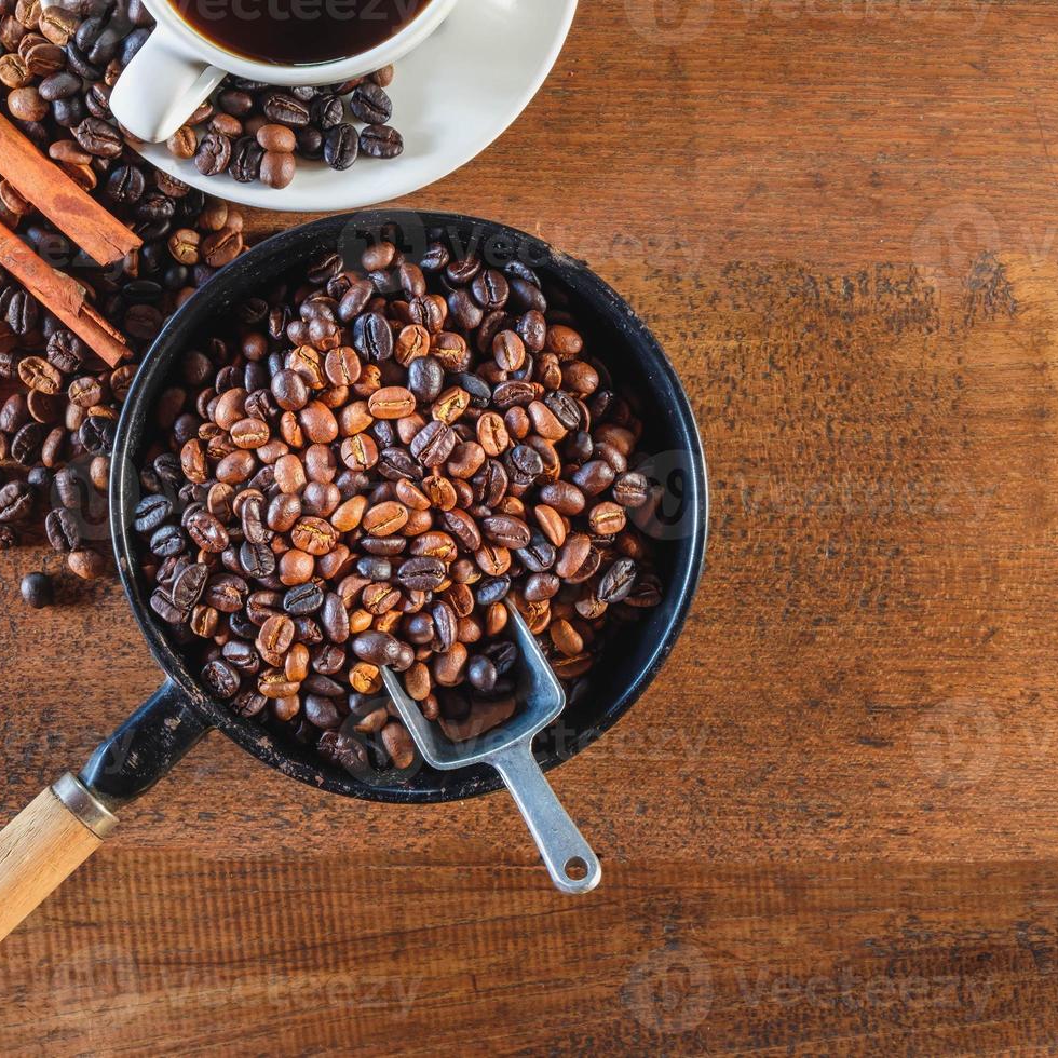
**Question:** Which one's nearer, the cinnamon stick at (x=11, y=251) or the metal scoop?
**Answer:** metal scoop

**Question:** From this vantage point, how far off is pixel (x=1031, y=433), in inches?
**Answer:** 18.6

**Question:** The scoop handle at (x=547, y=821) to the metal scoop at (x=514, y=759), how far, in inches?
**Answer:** 0.7

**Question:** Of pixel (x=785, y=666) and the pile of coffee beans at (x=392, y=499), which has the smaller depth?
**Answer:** pile of coffee beans at (x=392, y=499)

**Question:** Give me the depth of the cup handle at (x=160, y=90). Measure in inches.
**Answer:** 15.5

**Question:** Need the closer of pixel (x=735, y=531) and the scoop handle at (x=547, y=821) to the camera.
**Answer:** scoop handle at (x=547, y=821)

